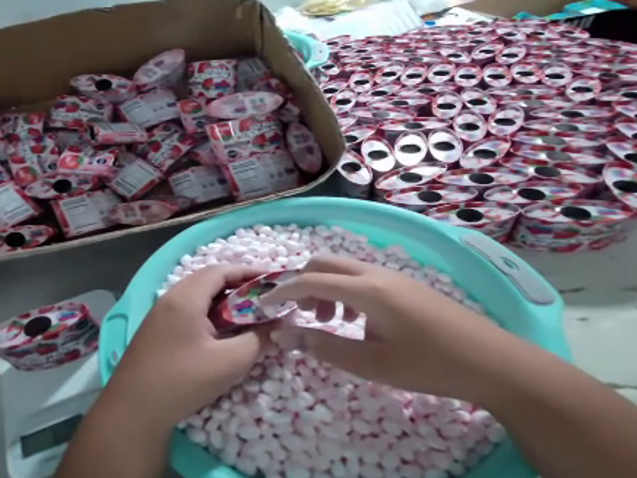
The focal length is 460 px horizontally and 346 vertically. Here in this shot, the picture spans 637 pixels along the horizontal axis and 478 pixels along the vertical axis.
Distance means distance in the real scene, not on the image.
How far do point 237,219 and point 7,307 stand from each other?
0.32 meters

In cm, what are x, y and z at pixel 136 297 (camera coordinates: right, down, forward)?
(-15.4, 6.7, 38.5)

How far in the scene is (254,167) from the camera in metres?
0.54

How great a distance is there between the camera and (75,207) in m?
0.53

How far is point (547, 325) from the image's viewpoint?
1.231ft

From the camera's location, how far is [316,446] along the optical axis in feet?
1.04

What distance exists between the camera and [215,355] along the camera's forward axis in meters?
0.29

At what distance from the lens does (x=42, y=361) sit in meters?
0.39

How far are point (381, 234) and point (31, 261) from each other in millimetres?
427

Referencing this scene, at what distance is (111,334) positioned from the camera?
362mm

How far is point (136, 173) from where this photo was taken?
0.57 meters

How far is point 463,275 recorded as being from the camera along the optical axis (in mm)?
435

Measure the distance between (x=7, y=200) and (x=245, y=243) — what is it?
0.32 metres

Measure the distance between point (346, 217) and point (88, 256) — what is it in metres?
0.33

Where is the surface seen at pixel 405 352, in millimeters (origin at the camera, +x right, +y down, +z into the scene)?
(42, 77, 284)

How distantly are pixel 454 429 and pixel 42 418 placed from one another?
1.039 ft

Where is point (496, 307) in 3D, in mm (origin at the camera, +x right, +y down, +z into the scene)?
(127, 63, 413)
